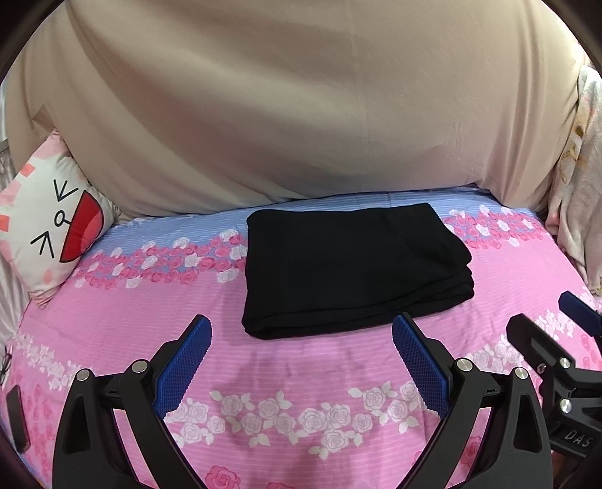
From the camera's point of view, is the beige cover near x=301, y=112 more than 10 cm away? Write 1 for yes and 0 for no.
1
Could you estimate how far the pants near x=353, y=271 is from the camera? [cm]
about 27.1 cm
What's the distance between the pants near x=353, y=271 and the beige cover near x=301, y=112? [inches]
about 9.1 in
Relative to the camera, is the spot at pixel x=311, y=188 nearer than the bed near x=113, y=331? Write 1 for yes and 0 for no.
0
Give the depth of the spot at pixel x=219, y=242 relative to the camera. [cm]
about 41.7 cm
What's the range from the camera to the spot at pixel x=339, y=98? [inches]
about 10.9 in
